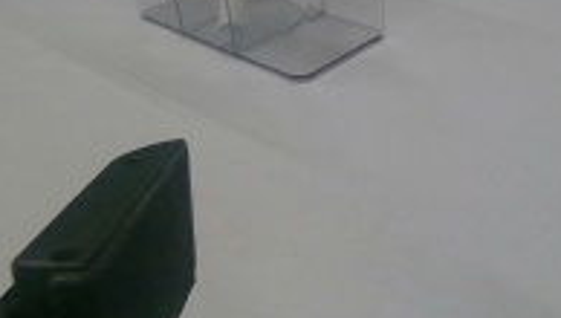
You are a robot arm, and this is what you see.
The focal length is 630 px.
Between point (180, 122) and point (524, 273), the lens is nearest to point (524, 273).
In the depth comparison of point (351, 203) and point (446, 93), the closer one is point (351, 203).
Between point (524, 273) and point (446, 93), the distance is ten centimetres.
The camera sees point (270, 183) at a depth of twenty-one centimetres.
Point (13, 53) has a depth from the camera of thirty-two centimetres.
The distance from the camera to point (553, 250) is seventeen centimetres.
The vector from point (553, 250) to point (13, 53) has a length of twenty-seven centimetres.
